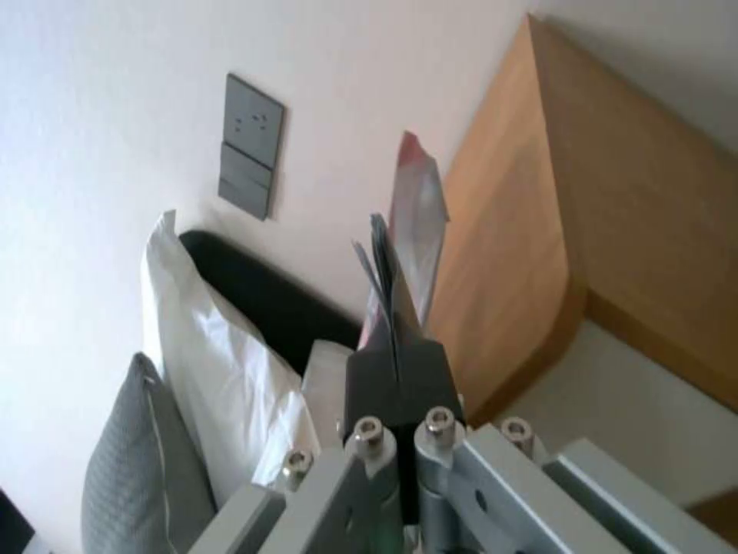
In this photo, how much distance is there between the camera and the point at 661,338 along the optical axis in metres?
0.19

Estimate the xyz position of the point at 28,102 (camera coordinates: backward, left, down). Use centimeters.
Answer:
(-65.2, 60.6, -23.5)

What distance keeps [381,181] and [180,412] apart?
44.7cm

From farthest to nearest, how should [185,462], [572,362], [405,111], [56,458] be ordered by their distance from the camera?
[56,458]
[185,462]
[405,111]
[572,362]

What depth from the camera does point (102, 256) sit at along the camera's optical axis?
832 mm

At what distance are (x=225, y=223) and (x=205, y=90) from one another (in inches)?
7.55

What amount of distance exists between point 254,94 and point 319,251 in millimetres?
224

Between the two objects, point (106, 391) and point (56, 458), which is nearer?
point (106, 391)

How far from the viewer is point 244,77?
533 millimetres

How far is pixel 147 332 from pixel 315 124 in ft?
1.35

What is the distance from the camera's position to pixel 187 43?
525 millimetres

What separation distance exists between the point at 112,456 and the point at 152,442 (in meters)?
0.06

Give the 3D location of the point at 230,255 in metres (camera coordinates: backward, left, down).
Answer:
(-0.705, 0.265, -0.034)

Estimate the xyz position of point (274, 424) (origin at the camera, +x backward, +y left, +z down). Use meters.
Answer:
(-0.603, 0.156, 0.176)

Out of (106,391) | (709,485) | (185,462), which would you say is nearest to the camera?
(709,485)

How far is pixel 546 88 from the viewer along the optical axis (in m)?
0.30

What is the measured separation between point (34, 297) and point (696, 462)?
1359 mm

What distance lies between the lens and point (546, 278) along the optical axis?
196mm

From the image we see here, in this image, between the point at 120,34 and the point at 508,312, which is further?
the point at 120,34

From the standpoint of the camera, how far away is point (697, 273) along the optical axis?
9.72 inches

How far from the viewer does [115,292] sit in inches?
35.23

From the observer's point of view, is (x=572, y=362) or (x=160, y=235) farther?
(x=160, y=235)

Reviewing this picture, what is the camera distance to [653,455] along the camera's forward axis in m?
0.23
